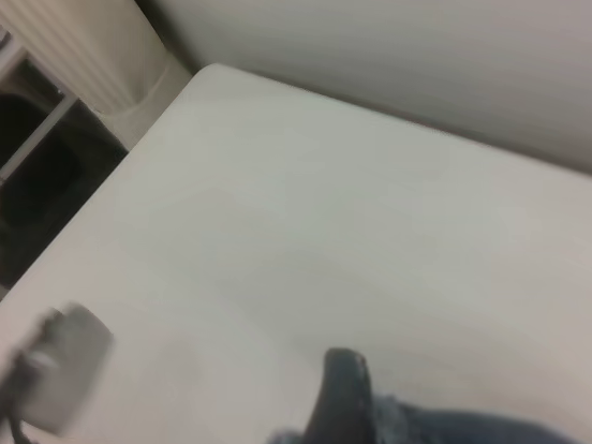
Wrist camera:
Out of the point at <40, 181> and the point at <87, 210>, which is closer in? The point at <87, 210>
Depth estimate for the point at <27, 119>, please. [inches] About 68.5 inches
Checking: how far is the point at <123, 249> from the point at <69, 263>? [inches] About 3.4 inches
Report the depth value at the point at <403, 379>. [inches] About 20.6 inches
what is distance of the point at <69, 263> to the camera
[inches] About 31.5 inches
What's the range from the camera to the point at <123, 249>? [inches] About 30.1 inches
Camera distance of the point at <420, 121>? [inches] About 29.4 inches
